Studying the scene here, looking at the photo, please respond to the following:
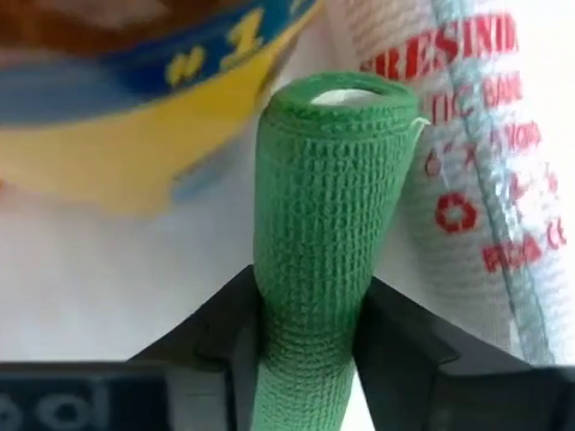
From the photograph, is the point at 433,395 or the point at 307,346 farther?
the point at 307,346

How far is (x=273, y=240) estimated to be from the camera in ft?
0.257

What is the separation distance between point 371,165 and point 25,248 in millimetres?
99

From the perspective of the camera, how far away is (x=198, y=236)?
0.116m

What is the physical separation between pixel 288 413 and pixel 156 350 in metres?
0.045

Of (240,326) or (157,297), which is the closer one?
(240,326)

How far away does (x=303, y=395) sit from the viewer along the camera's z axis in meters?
0.088

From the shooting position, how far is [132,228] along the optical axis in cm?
11.3

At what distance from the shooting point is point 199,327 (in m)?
0.068

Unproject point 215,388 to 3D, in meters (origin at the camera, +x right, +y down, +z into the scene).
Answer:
(-0.010, 0.025, 0.055)

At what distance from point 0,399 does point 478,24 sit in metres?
0.108

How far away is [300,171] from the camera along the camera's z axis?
7.1 cm

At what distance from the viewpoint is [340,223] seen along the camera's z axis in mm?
74

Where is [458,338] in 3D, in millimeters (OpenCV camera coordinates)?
(29, 21, 67)

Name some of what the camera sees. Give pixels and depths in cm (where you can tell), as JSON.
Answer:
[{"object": "yellow cap", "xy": [67, 108]}, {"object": "green bandage roll", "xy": [330, 228], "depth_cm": 7.4}]

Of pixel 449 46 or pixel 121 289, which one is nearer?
pixel 449 46

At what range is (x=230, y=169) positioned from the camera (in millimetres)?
117

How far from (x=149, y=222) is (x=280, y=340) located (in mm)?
55
